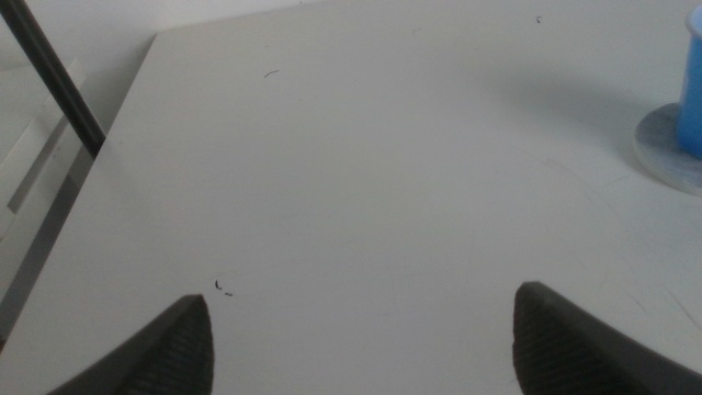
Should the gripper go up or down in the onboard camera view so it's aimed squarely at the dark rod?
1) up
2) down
1
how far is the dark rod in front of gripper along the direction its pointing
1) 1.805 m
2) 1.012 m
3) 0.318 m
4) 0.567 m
3
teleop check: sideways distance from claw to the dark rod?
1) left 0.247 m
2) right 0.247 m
1
